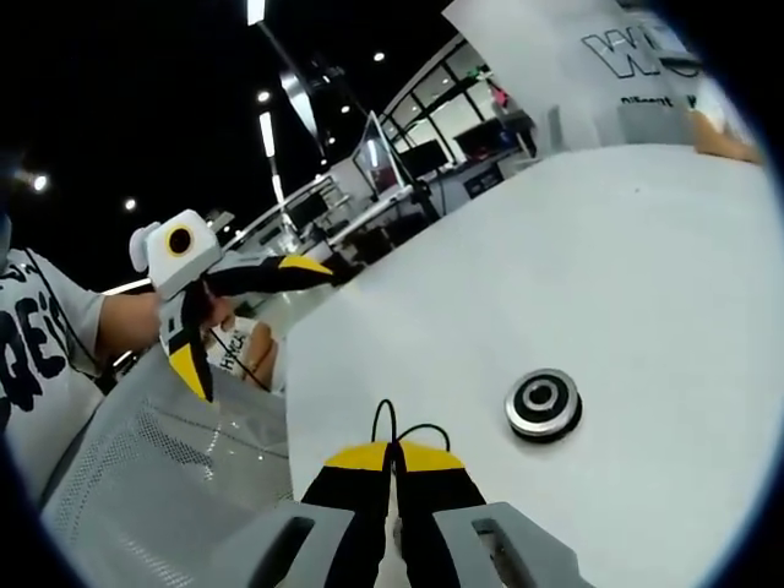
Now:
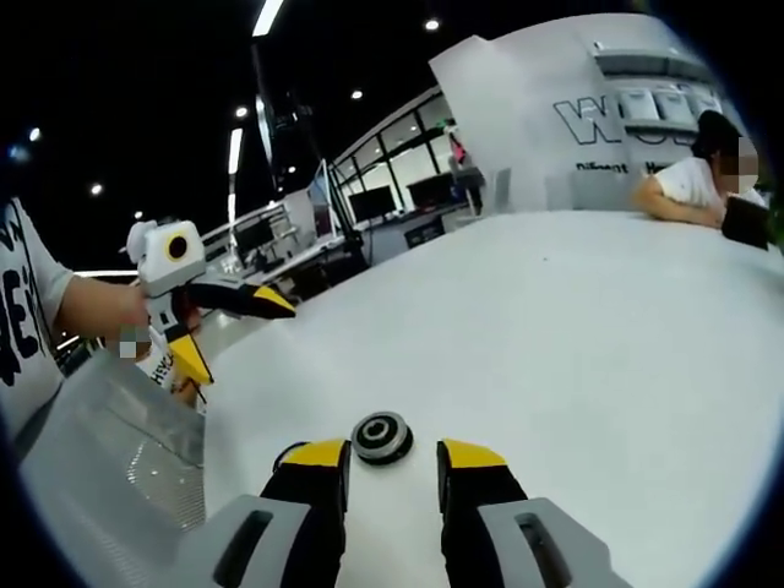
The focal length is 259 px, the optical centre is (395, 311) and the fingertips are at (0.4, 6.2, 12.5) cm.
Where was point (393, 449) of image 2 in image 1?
[565, 422]
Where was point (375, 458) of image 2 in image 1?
[541, 434]
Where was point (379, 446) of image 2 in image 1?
[546, 419]
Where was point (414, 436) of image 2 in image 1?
[583, 406]
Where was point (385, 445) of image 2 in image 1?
[554, 417]
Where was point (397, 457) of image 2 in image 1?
[565, 432]
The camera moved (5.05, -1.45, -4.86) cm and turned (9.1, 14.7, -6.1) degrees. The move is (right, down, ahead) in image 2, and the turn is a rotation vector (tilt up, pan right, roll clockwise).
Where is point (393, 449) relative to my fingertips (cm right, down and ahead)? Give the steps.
In image 1: (565, 422)
Lens distortion: too large to triangulate
Estimated depth ≈ 15.3 cm
Right of the camera ≈ -0.1 cm
Down from the camera ≈ 9.1 cm
Offset = (right, down, depth) - fingertips = (-0.1, 9.1, 15.3) - (0.4, 6.2, 12.5) = (-0.5, 2.9, 2.8) cm
Between the fingers? no
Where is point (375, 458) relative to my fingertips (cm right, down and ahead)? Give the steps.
In image 1: (541, 434)
Lens distortion: too large to triangulate
Estimated depth ≈ 15.2 cm
Right of the camera ≈ -1.3 cm
Down from the camera ≈ 9.8 cm
Offset = (right, down, depth) - fingertips = (-1.3, 9.8, 15.2) - (0.4, 6.2, 12.5) = (-1.7, 3.6, 2.7) cm
Between the fingers? no
